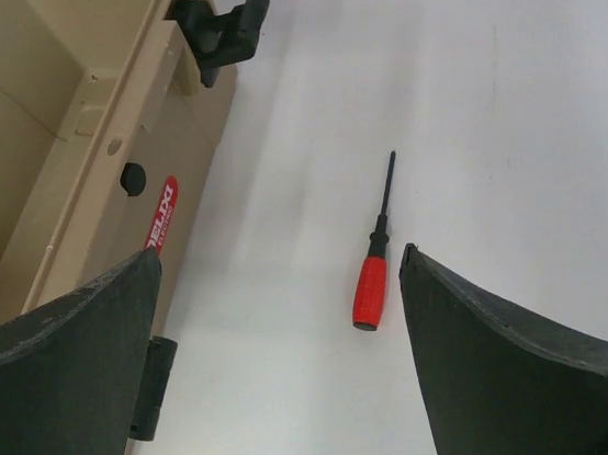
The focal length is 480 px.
Input: If the red oval sticker near [169, 191] were packed so it is in the same image column as the screwdriver near [372, 277], would that mean pushing it left?
Output: No.
Input: From the camera's view, is it untrue that the red oval sticker near [169, 191] is not to the right of the screwdriver near [372, 277]?
Output: No.
